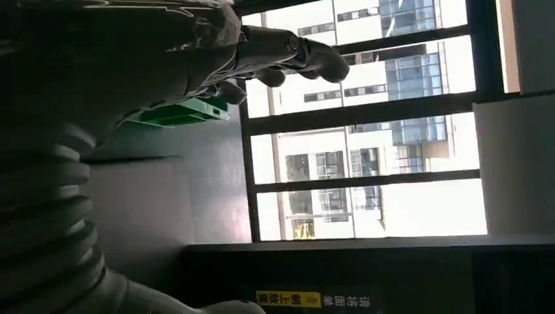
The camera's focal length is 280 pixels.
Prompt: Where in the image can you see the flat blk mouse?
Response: I can't answer that: there isn't a flat blk mouse in the photo.

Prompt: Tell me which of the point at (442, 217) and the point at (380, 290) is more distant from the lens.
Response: The point at (442, 217) is the more distant one.

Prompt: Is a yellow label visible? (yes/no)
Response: yes

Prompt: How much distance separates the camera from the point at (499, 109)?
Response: 5.9 ft, roughly.

